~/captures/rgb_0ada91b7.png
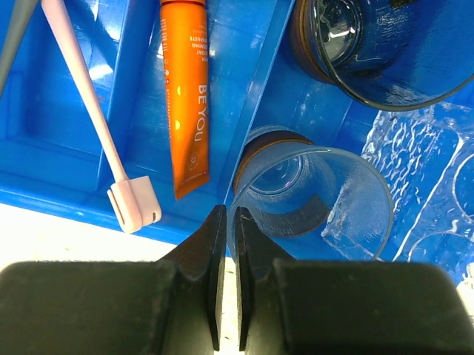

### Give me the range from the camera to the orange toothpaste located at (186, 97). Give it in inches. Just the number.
7.7

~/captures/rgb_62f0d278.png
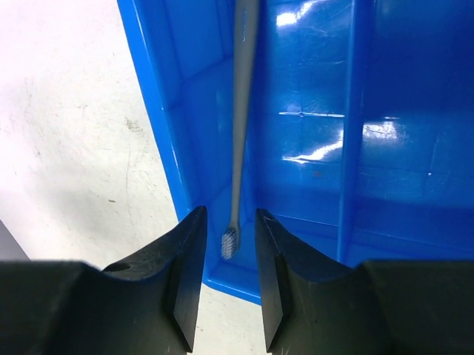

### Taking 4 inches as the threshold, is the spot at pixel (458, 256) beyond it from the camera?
Yes.

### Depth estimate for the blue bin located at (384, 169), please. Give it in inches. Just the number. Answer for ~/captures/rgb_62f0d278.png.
7.4

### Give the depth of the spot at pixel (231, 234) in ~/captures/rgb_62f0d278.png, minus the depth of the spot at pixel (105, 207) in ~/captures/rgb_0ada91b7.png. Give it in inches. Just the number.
1.3

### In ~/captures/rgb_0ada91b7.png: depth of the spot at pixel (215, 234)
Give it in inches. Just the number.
4.1

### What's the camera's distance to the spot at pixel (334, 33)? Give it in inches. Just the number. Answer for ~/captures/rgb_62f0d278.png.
6.4

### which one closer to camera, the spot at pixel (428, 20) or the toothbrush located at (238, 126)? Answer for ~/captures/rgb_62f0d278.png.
spot at pixel (428, 20)

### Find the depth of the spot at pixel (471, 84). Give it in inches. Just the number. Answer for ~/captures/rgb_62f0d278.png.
5.8

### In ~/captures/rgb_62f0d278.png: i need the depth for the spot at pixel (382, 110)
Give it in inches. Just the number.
6.7

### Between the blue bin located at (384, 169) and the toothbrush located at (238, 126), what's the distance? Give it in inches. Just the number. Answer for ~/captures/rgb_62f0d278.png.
3.9

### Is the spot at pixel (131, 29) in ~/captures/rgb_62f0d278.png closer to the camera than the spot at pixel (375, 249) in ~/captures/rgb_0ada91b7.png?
Yes.

